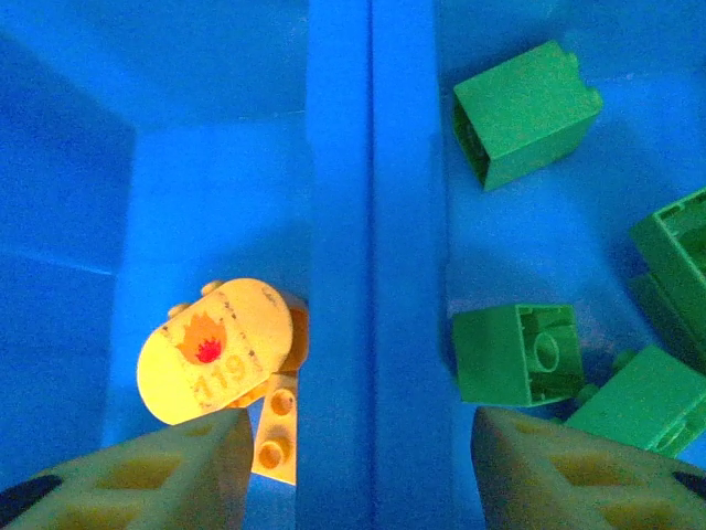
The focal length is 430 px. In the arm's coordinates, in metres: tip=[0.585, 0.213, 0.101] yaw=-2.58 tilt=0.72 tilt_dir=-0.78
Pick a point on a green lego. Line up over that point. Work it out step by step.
Green lego: at (525, 110)
Where the gripper would land: (398, 405)
Offset right in the image ≈ 0.050 m
Offset up in the image ≈ 0.098 m
Image right, in the arm's axes = (cos(yaw), sin(yaw)) = (cos(-2.58), sin(-2.58)) = (-0.846, -0.533)
Image up, in the arm's axes = (-sin(yaw), cos(yaw)) = (0.533, -0.846)
Move = offset right · image right + offset up · image up = 0.050 · (-0.846, -0.533) + 0.098 · (0.533, -0.846) = (0.010, -0.110) m
Target = tip + move = (0.585, 0.213) + (0.010, -0.110) = (0.595, 0.103) m
Distance to move = √(0.010² + (-0.110)²) = 0.110 m
Lined up already (within 0.02 m)? 0.110 ≥ 0.02, so no
